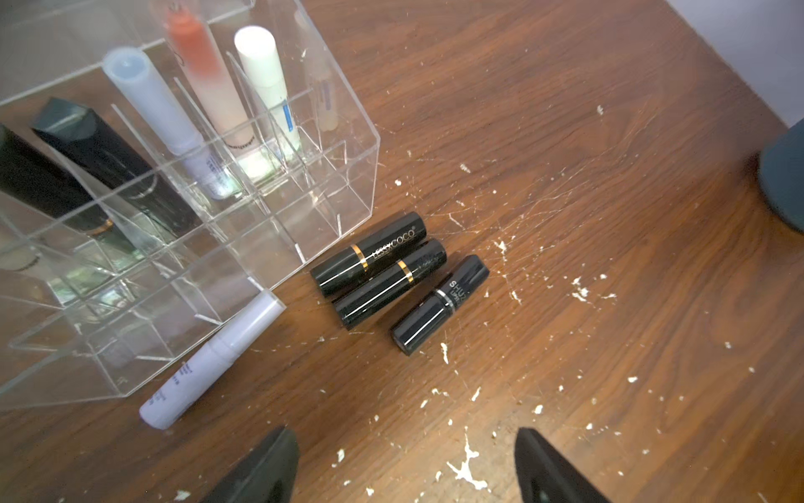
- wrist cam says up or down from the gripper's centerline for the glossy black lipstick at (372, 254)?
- up
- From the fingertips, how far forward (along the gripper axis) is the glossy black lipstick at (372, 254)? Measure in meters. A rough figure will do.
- approximately 0.11 m
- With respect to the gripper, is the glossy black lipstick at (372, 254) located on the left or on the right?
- left
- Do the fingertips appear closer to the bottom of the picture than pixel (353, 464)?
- no
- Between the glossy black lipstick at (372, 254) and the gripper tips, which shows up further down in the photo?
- the gripper tips
